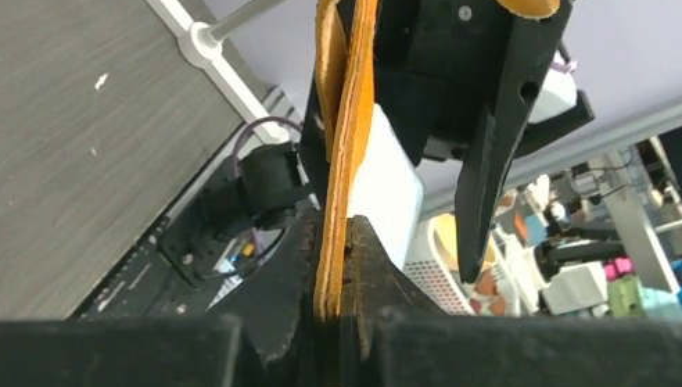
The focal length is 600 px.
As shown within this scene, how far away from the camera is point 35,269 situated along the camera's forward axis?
518 millimetres

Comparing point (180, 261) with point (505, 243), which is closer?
point (180, 261)

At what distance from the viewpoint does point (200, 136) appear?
30.08 inches

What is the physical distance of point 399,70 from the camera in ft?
0.887

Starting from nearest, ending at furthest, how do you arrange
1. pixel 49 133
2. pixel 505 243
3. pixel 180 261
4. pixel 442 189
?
pixel 49 133 < pixel 180 261 < pixel 442 189 < pixel 505 243

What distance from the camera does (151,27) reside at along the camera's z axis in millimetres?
754

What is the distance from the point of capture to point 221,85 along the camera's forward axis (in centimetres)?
82.7

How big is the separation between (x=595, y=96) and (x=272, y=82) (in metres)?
0.490

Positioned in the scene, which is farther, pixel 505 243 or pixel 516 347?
pixel 505 243

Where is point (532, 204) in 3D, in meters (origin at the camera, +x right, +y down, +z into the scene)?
(0.477, 0.025, 1.494)

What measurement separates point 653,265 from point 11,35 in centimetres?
110.1

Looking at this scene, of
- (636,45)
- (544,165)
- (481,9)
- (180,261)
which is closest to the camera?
(481,9)

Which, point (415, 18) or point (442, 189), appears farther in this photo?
point (442, 189)

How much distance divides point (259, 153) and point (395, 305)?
22.62 inches

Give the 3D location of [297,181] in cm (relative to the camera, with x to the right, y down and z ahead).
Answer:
(-4.7, -1.5, 64.6)

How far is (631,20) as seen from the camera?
779mm

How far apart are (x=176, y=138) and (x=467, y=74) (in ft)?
1.725

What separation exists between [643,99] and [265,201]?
1.836 ft

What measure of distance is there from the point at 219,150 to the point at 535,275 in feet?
3.528

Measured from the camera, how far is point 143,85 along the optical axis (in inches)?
27.78

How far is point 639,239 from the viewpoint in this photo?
1.130 m

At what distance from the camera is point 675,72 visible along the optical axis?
804mm

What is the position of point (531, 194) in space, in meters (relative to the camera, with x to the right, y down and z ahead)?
(0.468, 0.001, 1.476)
